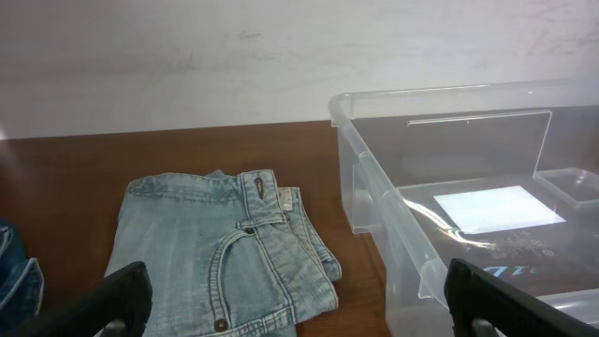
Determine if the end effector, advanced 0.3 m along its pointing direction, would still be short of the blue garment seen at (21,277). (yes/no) no
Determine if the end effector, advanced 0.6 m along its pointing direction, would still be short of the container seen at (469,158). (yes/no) no
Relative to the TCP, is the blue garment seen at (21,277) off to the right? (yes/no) no
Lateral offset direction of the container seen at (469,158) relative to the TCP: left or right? The container seen at (469,158)? right.
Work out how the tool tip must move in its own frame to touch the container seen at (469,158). Measured from the fingertips in the gripper's own frame, the container seen at (469,158) lies 0.223 m to the right, 0.091 m down and 0.295 m forward.
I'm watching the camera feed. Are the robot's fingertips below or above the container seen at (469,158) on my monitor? The robot's fingertips appear below the container seen at (469,158) in the camera image.
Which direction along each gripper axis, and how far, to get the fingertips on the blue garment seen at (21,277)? Shift 0.234 m to the left, 0.121 m down and 0.116 m forward.
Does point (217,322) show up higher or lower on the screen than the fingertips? In the 2D image, point (217,322) appears lower than the fingertips.
